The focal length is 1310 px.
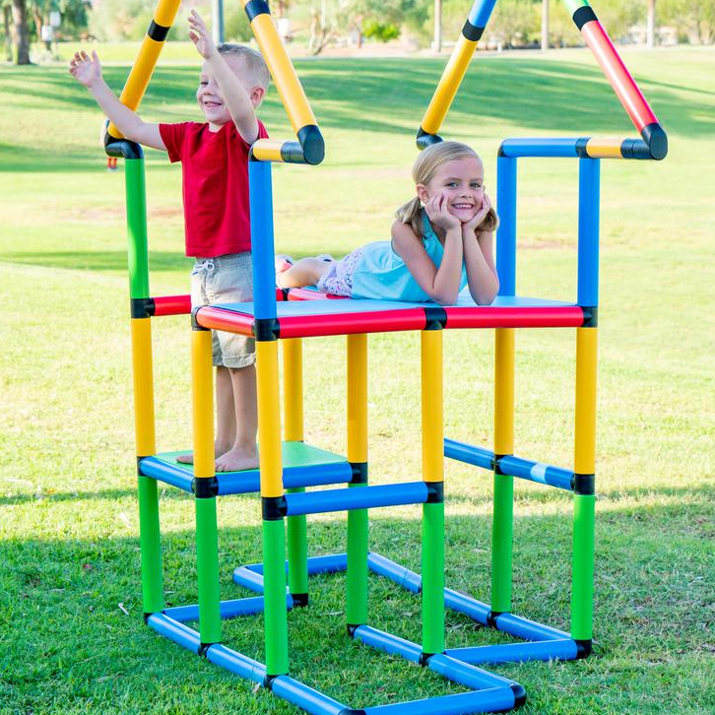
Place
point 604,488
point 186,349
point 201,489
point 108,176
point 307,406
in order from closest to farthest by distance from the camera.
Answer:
1. point 201,489
2. point 604,488
3. point 307,406
4. point 186,349
5. point 108,176

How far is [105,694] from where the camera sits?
142 inches

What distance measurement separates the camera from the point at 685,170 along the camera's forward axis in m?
26.6

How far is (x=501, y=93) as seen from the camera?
41.4 m

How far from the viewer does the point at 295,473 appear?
3.87m

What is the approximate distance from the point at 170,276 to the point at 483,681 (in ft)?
35.4

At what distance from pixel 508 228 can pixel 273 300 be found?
4.23ft

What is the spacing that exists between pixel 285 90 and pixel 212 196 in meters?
1.00

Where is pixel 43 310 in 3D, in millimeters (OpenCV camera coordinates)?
(-2510, -375, 10458)

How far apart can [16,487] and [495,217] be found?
2.91 metres

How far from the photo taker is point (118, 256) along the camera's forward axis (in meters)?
15.6

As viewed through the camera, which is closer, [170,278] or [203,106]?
[203,106]

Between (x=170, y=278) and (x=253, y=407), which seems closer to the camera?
(x=253, y=407)

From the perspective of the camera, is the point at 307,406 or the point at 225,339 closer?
the point at 225,339

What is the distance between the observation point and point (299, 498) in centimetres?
352

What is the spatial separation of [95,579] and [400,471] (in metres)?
1.98

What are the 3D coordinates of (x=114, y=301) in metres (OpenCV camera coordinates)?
(-2.02, -0.46, 10.88)

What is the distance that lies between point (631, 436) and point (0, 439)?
3.29m

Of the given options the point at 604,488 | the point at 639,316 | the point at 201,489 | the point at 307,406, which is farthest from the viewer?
the point at 639,316

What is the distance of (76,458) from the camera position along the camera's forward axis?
6422mm

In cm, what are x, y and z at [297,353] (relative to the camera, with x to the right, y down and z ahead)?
(-21, -2, 453)

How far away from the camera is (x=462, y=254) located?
3.78 metres

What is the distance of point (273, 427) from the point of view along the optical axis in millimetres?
3474
